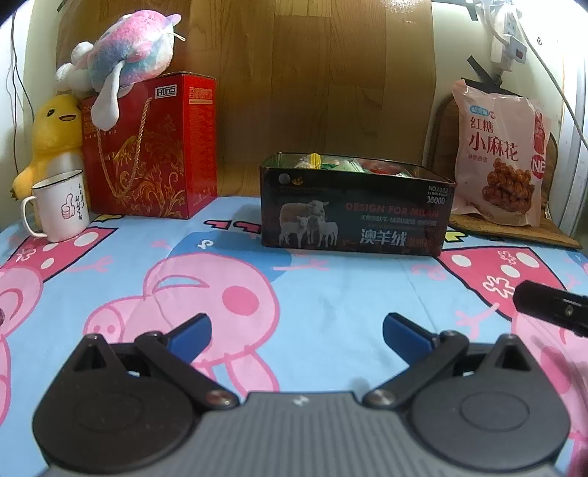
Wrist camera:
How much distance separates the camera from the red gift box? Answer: around 11.6 in
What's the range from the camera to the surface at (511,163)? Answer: around 12.9 in
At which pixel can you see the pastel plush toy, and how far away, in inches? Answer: (125,62), 9.0 in
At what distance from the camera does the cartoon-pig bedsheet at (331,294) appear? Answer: around 8.5 in
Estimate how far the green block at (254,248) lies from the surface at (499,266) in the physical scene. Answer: I can't find the green block in this picture.
